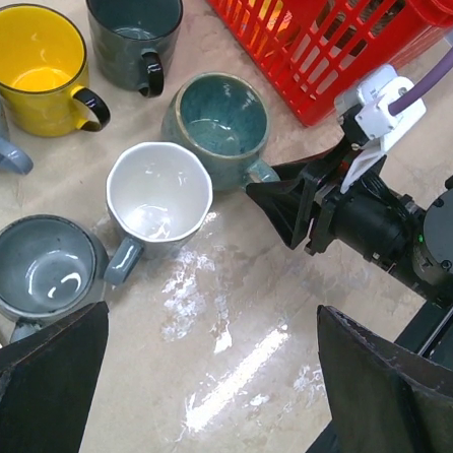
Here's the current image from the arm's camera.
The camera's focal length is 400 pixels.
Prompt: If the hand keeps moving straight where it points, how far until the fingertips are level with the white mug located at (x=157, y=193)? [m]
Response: 0.182 metres

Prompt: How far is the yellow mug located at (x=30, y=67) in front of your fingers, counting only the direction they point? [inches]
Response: 12.4 inches

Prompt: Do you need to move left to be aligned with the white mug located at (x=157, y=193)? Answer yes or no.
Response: yes

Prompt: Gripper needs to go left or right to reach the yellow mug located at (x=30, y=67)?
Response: left

